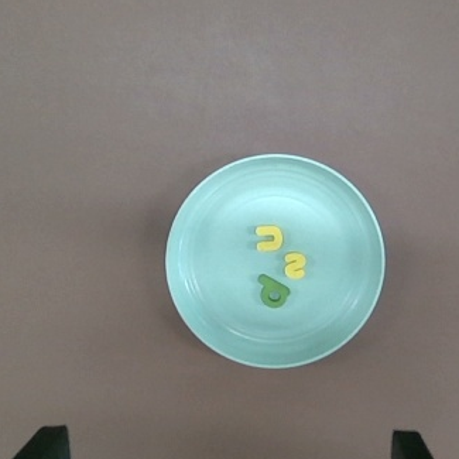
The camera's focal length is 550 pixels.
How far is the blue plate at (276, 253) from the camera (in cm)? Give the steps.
Real size ~ 19.8 cm
Edge pixels: (165, 261), (383, 261)
Size in the image = 383 - 165 = 218 px
Distance = focal length * real size / size in the image = 550 * 19.8 / 218 = 50.0 cm
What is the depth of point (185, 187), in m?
0.507
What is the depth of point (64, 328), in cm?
52.8
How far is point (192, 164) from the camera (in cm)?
50.4
